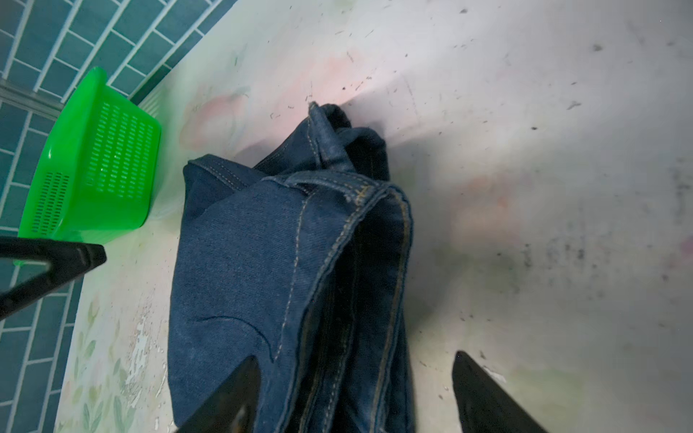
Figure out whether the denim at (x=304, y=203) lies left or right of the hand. To line up with the denim at (x=304, y=203), the gripper must shift left.
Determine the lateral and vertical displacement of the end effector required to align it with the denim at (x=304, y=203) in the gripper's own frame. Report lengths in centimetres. Aligning the claw with the denim at (x=304, y=203) in the tool frame takes 2.4 centimetres left and 3.7 centimetres up.
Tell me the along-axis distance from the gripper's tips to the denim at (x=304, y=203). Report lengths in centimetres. The approach-axis offset between the TCP and the denim at (x=304, y=203) is 6.4 centimetres.
